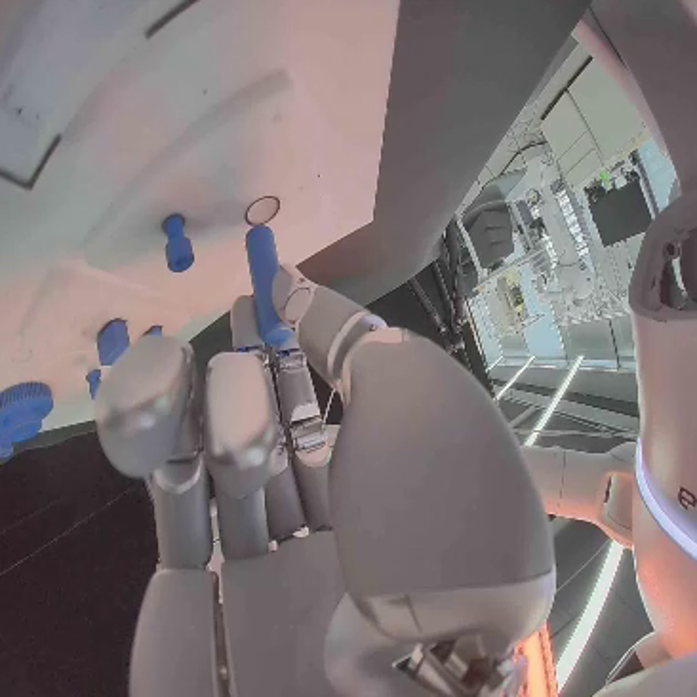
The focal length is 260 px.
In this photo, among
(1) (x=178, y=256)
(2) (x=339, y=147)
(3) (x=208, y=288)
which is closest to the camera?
(1) (x=178, y=256)

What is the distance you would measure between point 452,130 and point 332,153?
0.342 ft

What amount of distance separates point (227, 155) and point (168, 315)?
4.91 inches

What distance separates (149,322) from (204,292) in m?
0.047

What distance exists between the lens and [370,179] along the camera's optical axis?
18.4 centimetres

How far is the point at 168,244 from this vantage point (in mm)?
99

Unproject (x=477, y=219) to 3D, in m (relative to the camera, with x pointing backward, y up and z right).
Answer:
(-1.612, 0.738, 0.893)

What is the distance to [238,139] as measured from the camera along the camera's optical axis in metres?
0.094

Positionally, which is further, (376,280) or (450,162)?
(376,280)

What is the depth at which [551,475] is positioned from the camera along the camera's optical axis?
31.8 centimetres

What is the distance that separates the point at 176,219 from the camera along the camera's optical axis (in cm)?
10.3

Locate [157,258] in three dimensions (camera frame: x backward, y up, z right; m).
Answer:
(-0.119, 0.042, -0.106)

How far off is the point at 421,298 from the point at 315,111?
0.638 meters

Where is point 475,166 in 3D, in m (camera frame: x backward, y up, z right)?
(-0.238, 0.161, 0.136)

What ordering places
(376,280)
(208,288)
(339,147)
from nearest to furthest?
1. (339,147)
2. (208,288)
3. (376,280)

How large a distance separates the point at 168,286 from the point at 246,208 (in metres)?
0.069

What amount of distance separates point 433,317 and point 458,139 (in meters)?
0.536

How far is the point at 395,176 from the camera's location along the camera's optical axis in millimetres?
197

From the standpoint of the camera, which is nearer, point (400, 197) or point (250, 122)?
point (250, 122)

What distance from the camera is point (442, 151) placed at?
19.1 cm

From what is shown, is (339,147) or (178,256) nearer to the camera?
(178,256)

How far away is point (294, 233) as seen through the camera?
0.191 meters

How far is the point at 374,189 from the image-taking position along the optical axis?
7.90 inches
